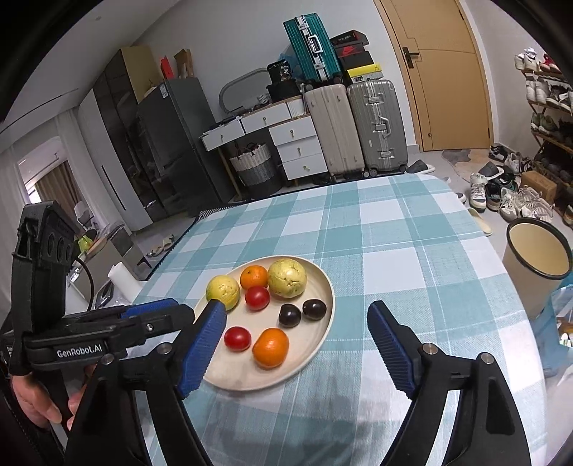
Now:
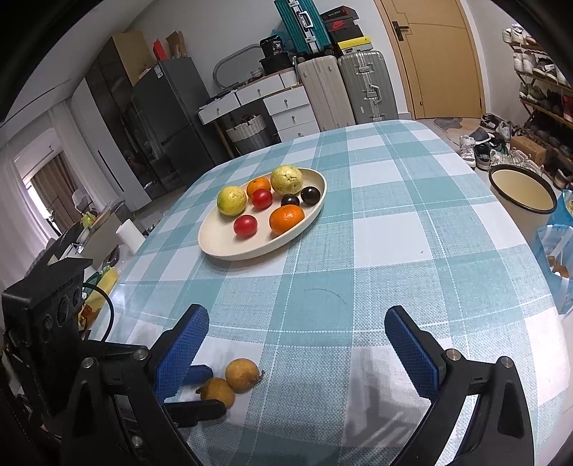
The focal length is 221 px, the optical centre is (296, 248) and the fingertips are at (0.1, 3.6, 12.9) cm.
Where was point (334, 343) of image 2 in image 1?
out of view
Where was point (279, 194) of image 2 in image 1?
[278, 295]
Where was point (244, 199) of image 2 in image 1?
[236, 294]
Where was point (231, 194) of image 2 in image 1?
[221, 290]
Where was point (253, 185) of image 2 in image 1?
[248, 277]
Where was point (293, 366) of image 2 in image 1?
out of view
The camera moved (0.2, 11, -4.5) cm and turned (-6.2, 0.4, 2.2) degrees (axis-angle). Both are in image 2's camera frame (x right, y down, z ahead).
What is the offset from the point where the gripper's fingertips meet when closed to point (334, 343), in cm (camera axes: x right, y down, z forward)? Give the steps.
Same point in image 1: out of view, so can't triangulate
Estimated depth ~ 15.5 cm
Right of the camera ~ 2.9 cm
Down from the camera ~ 7.3 cm
Offset = (right, down, depth) - fingertips = (2.9, 7.3, 15.5) - (0.1, 3.6, 12.9) = (2.8, 3.7, 2.6) cm
Between the fingers? no
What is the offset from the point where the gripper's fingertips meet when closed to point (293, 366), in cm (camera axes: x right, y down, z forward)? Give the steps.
Same point in image 1: out of view, so can't triangulate
Estimated depth ~ 15.2 cm
Right of the camera ~ -0.3 cm
Down from the camera ~ 9.1 cm
Offset = (right, down, depth) - fingertips = (-0.3, 9.1, 15.2) - (0.1, 3.6, 12.9) = (-0.4, 5.5, 2.3) cm
Between the fingers? no
